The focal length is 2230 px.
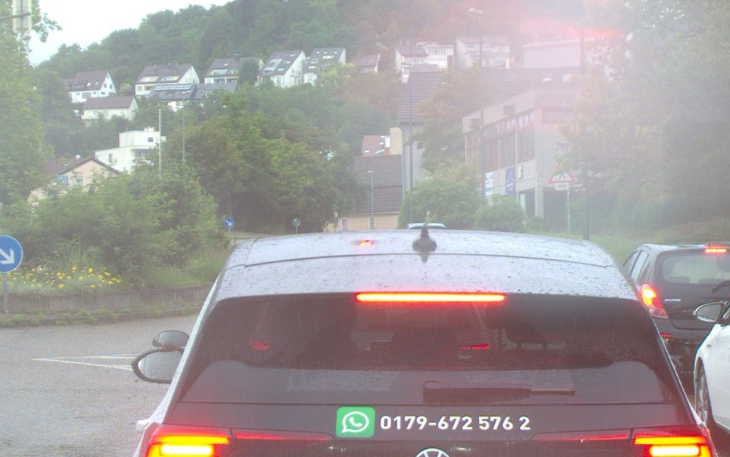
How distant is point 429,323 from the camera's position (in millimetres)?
5764

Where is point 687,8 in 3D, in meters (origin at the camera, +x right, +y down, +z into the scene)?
(8.36, -5.66, 57.73)

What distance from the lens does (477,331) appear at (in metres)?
5.81

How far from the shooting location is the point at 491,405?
5.74 meters

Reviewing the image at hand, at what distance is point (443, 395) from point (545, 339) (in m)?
0.31

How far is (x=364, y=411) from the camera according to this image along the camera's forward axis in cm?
582

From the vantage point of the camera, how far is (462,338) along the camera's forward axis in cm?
582

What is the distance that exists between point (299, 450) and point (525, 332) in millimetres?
662

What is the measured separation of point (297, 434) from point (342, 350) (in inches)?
9.7

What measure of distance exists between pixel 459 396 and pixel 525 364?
0.19 metres

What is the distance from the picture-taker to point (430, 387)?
579 cm

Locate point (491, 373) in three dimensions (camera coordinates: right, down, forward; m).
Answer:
(0.33, 0.38, 5.81)

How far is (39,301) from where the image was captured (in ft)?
118

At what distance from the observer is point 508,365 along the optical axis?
5747mm

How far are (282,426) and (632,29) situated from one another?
51676 mm

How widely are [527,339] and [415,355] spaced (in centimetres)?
30

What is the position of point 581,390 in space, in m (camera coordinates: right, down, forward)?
(0.57, 0.43, 5.90)

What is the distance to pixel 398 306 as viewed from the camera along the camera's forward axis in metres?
5.88
